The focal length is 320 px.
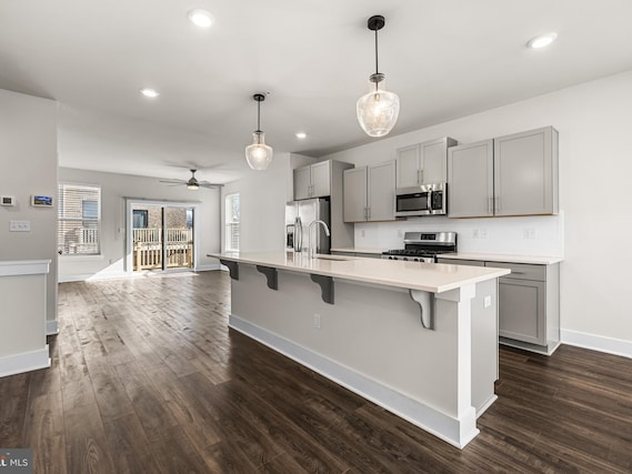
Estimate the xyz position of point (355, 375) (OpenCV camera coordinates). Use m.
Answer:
(0.29, 0.99, 2.27)

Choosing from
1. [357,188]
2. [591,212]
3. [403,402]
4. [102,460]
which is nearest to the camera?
[102,460]

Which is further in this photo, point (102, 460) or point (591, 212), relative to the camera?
point (591, 212)

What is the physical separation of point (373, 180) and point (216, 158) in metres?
3.35

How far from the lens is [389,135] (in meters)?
4.89

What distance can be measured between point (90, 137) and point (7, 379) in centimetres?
381

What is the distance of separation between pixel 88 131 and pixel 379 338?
16.6ft

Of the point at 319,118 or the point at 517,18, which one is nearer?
the point at 517,18

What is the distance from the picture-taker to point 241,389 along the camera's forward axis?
2285 mm

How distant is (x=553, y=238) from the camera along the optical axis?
3363 mm

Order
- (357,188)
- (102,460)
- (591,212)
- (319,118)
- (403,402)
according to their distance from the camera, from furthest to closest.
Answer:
(357,188)
(319,118)
(591,212)
(403,402)
(102,460)

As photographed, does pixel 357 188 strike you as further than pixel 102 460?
Yes

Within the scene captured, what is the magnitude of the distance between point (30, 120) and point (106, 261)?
503cm

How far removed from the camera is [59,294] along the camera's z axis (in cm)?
571

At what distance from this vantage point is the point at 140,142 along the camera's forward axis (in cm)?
521

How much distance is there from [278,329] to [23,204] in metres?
3.08

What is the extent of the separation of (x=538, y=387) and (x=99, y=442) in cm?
287

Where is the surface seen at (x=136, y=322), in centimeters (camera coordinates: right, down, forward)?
(-227, 108, 396)

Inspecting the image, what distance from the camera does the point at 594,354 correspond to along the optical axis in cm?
299

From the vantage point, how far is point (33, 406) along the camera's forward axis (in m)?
2.03

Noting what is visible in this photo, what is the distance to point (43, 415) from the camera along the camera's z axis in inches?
76.0

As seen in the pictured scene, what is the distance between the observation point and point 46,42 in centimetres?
246

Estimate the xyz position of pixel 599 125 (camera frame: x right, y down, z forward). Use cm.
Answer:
(273, -107, 309)
